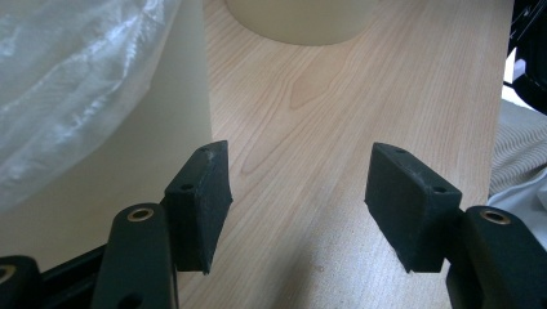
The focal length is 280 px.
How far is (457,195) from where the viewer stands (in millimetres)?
70

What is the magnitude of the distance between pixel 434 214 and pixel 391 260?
0.246 feet

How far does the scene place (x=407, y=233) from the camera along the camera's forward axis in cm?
7.9

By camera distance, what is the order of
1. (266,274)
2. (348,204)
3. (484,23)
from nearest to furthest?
(266,274) → (348,204) → (484,23)

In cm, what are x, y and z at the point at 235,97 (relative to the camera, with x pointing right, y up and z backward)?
(-2.5, 3.8, -18.8)

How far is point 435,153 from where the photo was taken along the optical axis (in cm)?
17.3

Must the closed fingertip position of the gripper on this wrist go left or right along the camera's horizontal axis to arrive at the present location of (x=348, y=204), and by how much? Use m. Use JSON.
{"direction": "right", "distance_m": 0.031}

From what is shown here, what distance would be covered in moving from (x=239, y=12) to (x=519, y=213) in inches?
10.52

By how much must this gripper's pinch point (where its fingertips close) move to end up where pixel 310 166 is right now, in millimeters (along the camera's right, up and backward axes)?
(11, -1, -49)

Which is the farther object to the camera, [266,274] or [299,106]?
[299,106]

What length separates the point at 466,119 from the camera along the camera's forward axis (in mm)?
192

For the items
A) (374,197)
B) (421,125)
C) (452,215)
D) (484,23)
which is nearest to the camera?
(452,215)

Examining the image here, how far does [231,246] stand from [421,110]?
0.157 m

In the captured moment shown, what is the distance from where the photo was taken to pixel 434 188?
2.82 inches

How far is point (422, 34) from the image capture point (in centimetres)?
24.8

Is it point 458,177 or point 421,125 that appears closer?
point 458,177

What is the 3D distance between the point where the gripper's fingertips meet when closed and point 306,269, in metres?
0.051

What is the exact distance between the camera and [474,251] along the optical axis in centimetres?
6.1

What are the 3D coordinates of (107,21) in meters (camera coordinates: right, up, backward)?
(-0.029, 0.024, -0.049)

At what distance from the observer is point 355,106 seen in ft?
0.627

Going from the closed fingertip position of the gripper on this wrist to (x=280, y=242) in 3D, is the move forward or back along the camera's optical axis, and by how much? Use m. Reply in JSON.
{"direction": "forward", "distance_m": 0.023}

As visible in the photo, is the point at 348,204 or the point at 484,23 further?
the point at 484,23

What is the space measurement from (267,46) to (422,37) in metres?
0.140

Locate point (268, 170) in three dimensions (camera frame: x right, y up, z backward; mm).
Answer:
(-2, -9, -158)

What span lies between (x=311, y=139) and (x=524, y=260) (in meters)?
0.125

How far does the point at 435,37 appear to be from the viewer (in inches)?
9.70
